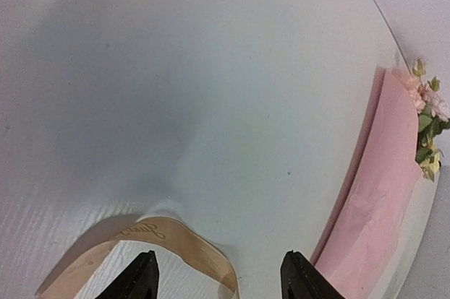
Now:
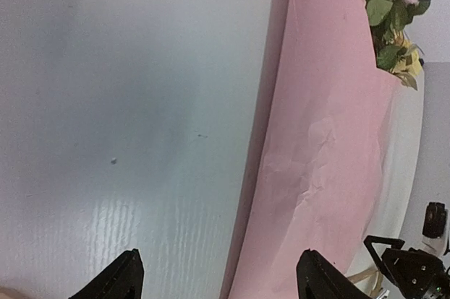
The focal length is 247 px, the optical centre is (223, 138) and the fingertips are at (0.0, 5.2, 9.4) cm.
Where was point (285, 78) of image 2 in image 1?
[370, 153]
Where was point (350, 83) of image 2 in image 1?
[401, 165]
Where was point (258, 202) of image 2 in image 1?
[340, 223]
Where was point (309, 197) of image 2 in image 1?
[370, 226]
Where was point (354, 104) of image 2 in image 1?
[400, 177]
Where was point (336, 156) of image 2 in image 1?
[387, 204]
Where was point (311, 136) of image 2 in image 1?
[378, 189]
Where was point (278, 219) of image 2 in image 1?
[351, 235]
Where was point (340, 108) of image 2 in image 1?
[394, 177]
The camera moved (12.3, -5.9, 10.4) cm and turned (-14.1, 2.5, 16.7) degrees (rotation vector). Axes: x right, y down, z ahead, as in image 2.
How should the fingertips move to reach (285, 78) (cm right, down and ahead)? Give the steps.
Same point in image 1: (370, 153)
Lens distortion: too large to triangulate
Depth by eye ~ 18.8 cm
Right of the camera ~ 4.9 cm
Down from the camera ~ -4.8 cm
From the fingertips = (right, down, depth) - fingertips = (4.9, -4.8, 18.8) - (0.0, 5.2, 9.4) = (4.9, -10.0, 9.4) cm
Between the fingers? no
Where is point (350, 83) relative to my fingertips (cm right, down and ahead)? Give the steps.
Same point in image 1: (401, 165)
Lens distortion: too large to triangulate
Depth by eye ~ 17.9 cm
Right of the camera ~ 10.4 cm
Down from the camera ~ -4.5 cm
From the fingertips = (right, down, depth) - fingertips = (10.4, -4.5, 17.9) - (0.0, 5.2, 9.4) = (10.4, -9.7, 8.5) cm
Between the fingers? no
